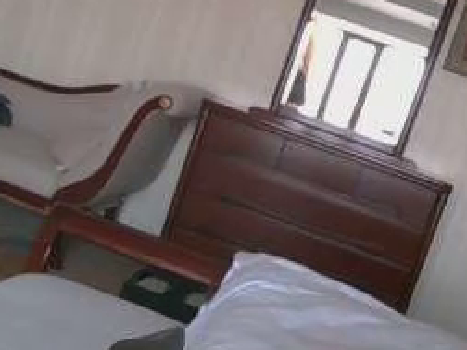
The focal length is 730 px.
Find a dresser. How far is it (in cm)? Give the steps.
Pixel: (269, 184)
Edges: (185, 166), (429, 247)
Size in the image = √((429 − 185)² + (247 − 166)²) = 257 px
Physical size ≈ 114.0 cm
Depth = focal length × physical size / size in the image = 730 × 114.0 / 257 = 323.8 cm
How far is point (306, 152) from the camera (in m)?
3.225
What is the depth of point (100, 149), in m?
3.025
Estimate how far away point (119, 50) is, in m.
3.696
